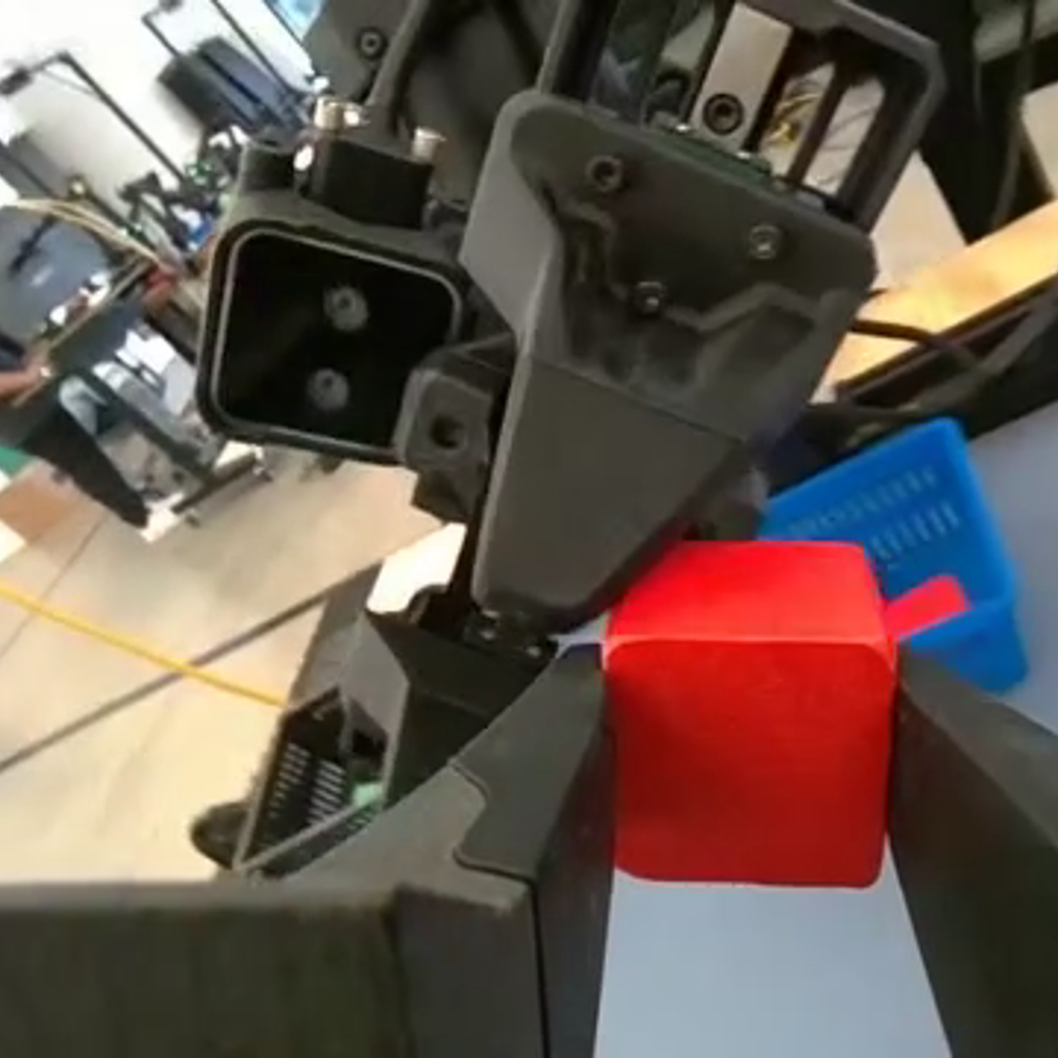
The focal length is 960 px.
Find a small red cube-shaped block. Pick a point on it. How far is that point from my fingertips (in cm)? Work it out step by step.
Where the fingertips would meet: at (748, 705), depth ≈ 11.0 cm
Small red cube-shaped block: at (747, 656), depth ≈ 9.7 cm
Ahead = object depth - fingertip depth = 9.7 - 11.0 = -1.3 cm
Right of the fingertips ≈ -0.1 cm
Down from the fingertips ≈ -0.7 cm
Total distance = √(ahead² + right² + down²) = √((-1.3)² + (-0.1)² + (-0.7)²) = 1.5 cm
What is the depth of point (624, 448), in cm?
11.2
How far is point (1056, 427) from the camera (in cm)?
44.1
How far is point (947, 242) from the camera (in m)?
0.79
